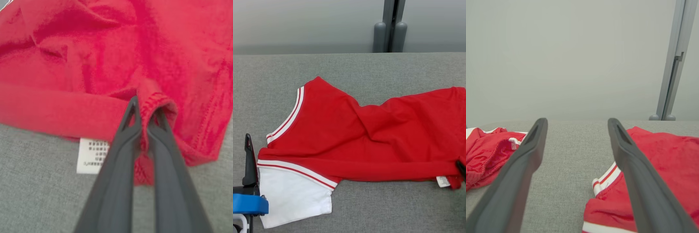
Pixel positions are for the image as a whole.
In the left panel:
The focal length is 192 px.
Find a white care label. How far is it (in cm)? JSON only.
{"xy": [93, 154], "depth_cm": 14.7}
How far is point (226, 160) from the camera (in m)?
0.124
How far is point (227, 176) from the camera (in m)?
0.120
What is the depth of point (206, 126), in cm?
13.7
